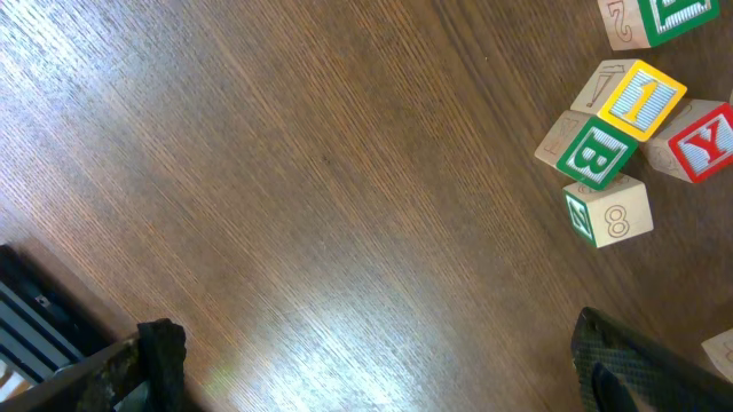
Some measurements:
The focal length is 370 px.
Question: Must the end effector translate rightward to align with the green block near (599,152)?
A. Yes
B. No
Answer: A

Question: is the pale wooden block near (609,212) more right than the gripper fingers
A. Yes
B. No
Answer: A

Question: In the image, to point at the green block near (599,152), up or down for the end effector?
A. down
B. up
Answer: B

Question: How much further along its pointing direction must the tool tip go to reach the level of the green block near (599,152)?
A. 52 millimeters
B. 110 millimeters
Answer: B

Question: Quick check: fingertips to the pale wooden block near (609,212), along the approach axis, how far?
A. 106 millimeters
B. 152 millimeters
C. 217 millimeters
Answer: A

